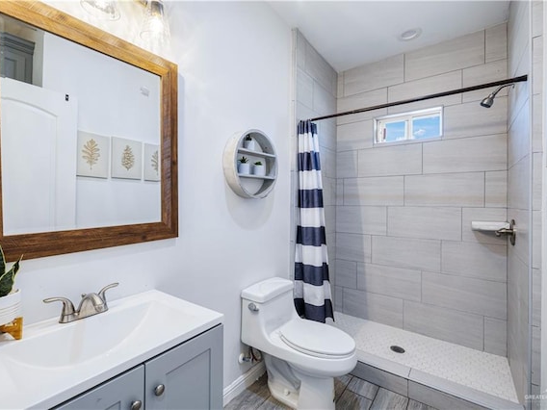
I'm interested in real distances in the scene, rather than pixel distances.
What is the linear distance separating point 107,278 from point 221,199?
2.45ft

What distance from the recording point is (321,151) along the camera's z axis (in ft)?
8.78

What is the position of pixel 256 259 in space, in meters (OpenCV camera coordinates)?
(-0.12, 0.39, 1.98)

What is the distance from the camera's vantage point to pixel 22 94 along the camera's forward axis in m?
0.97

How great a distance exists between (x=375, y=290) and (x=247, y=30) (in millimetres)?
2527

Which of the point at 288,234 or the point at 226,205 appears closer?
the point at 226,205

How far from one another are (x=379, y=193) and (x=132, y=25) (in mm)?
2361

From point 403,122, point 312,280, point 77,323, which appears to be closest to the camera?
point 77,323

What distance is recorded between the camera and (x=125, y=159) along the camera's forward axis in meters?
1.27

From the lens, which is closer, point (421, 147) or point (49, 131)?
point (49, 131)

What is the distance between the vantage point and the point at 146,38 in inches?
52.2

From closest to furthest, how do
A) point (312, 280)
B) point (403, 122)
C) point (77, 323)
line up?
1. point (77, 323)
2. point (312, 280)
3. point (403, 122)

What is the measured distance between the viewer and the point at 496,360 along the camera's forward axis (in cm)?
216

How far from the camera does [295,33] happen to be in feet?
7.65

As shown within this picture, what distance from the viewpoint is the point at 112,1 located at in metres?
1.18

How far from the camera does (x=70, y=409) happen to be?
26.8 inches

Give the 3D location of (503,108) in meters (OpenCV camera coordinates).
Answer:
(1.83, -0.77, 2.22)

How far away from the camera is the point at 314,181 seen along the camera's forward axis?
7.27 ft

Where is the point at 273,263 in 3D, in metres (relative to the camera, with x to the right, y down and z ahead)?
(0.00, 0.45, 2.13)

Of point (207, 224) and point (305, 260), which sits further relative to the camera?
point (305, 260)

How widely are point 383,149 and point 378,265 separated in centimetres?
114

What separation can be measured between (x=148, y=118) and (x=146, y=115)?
15mm

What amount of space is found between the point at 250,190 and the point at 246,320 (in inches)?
34.3
